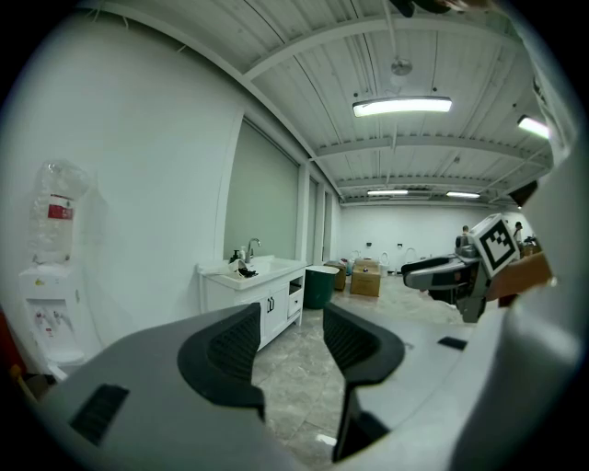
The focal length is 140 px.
depth from camera for the point at [180, 206]
Round it.
0.9 m
At what distance from the camera does the point at [377, 253] appear? Round it.
4.6 m
distance from camera to the point at [329, 359]? Round it.
1.0 m
Distance between the point at [329, 359] and the point at [347, 142] please
Round it.
3.4 m
What is the distance between the point at [377, 253] and the point at [180, 206], measured point to point? Round it.
5.5 m
Tell me the distance between the point at [310, 328] and the point at [396, 192]. Round it.
4.2 m
What is the depth value of the point at [347, 142]? Round it.
2.3 m
ok so the point at [378, 215] and the point at [310, 328], which one is further away from the camera in this shot
The point at [378, 215]
